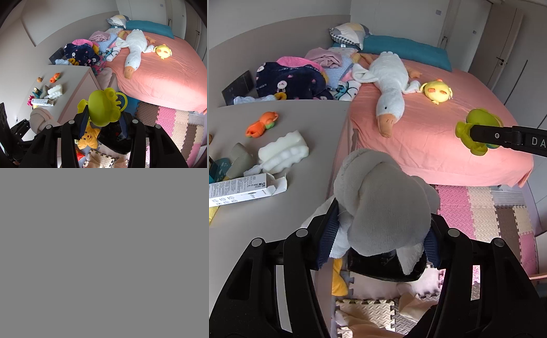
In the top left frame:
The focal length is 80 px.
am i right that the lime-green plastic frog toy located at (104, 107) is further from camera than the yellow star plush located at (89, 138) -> nope
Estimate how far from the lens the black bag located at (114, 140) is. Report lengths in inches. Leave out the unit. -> 27.8
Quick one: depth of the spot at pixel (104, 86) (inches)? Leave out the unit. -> 25.9
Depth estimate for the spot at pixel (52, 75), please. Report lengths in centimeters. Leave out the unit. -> 42.6
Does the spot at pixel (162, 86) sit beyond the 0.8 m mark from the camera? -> nope
